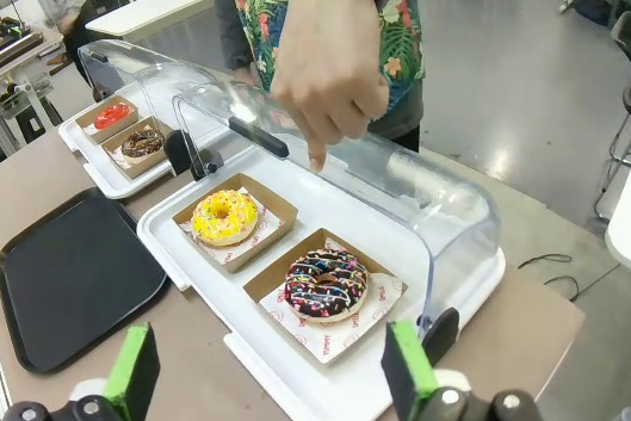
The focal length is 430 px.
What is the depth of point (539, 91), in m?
2.040
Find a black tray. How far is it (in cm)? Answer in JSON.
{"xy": [76, 274], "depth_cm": 63.9}
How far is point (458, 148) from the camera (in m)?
1.884
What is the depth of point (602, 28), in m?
2.453
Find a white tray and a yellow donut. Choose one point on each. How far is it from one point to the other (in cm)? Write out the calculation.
White tray: at (333, 400), depth ≈ 39.7 cm
Yellow donut: at (224, 217), depth ≈ 62.5 cm
Offset across the image ≈ 21.3 cm
Depth offset = 62.5 - 39.7 = 22.8 cm
Distance = sqrt(offset across the image^2 + depth offset^2) = sqrt(21.3^2 + 22.8^2) = 31.2 cm
